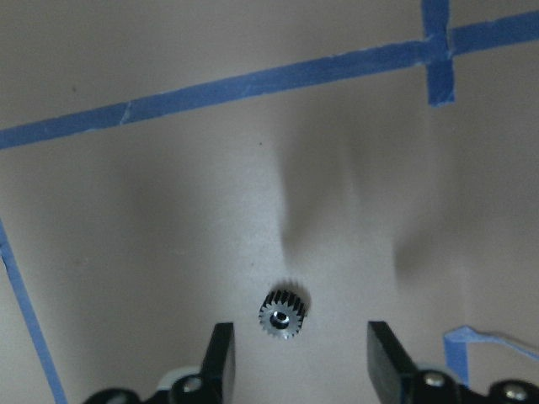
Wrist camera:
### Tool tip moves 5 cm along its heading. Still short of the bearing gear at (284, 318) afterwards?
no

